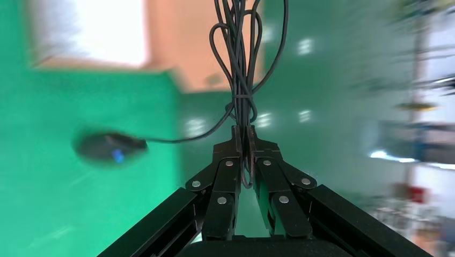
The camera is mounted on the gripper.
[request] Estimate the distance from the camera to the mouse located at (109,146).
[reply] 391 millimeters
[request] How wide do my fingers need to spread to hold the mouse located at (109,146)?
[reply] 49 millimeters
